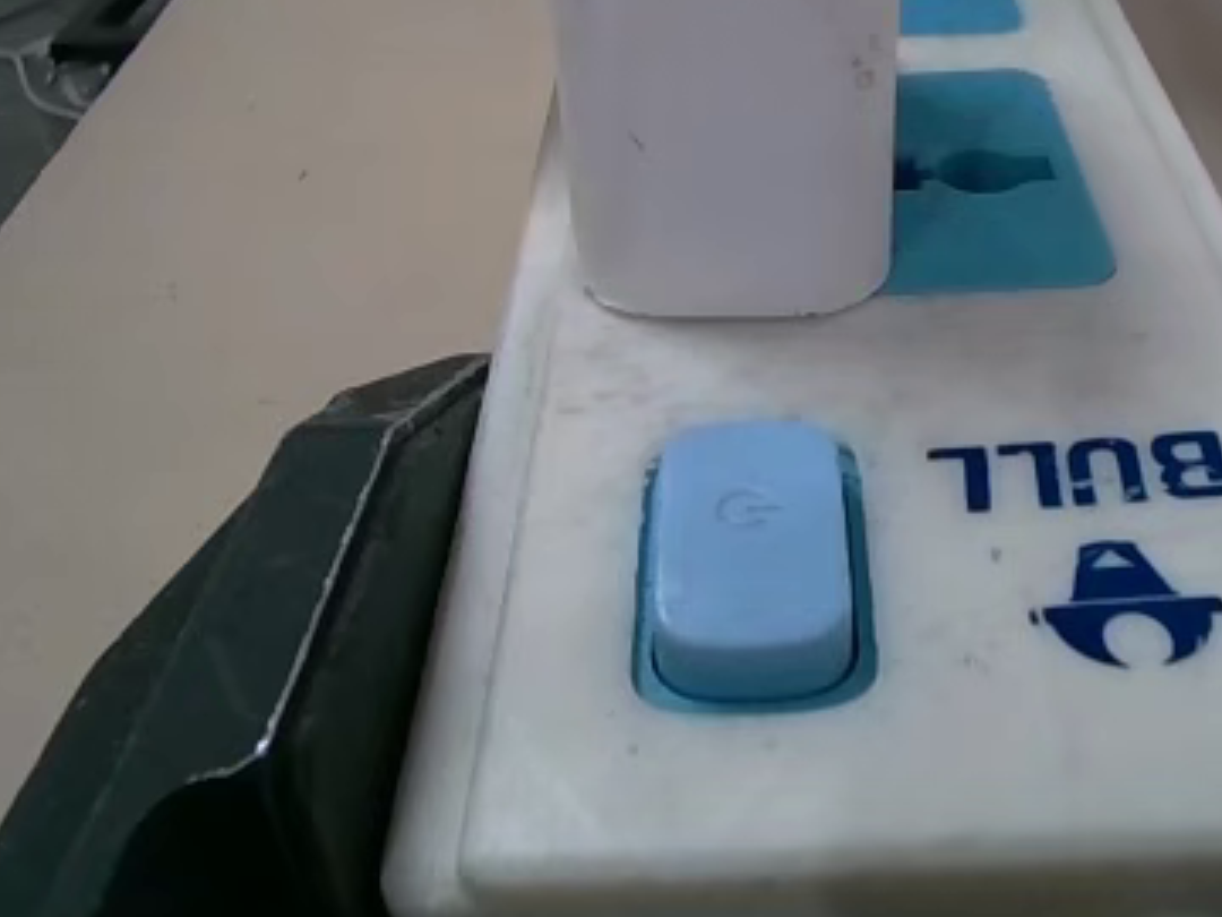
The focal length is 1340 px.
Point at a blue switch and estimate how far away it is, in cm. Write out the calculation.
Pixel: (741, 555)
Endpoints: (643, 563), (853, 563)
Size in pixels = 853 - 643 = 210 px
Actual size ≈ 1.1 cm
Distance = focal length × actual size / size in pixels = 1340 × 1.1 / 210 = 7.0 cm
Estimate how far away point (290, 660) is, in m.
0.062
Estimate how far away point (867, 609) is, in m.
0.073
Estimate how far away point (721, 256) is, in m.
0.091
